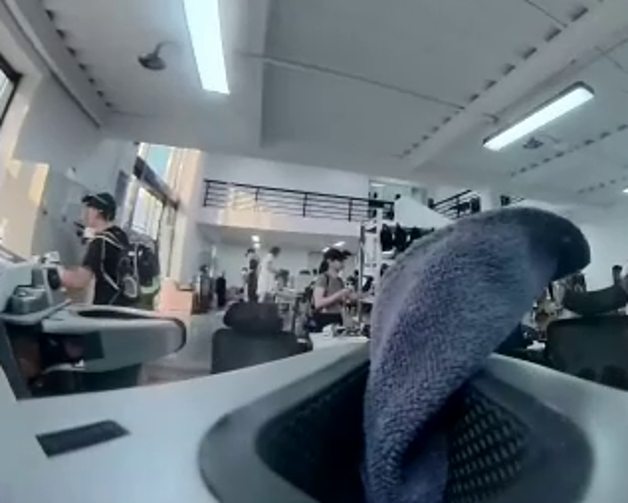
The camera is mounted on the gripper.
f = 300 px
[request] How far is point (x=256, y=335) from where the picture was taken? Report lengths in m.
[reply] 1.91 m.
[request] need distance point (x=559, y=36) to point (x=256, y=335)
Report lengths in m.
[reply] 2.86 m.
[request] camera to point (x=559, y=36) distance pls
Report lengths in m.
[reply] 1.24 m.
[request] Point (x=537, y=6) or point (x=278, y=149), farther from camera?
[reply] Point (x=278, y=149).
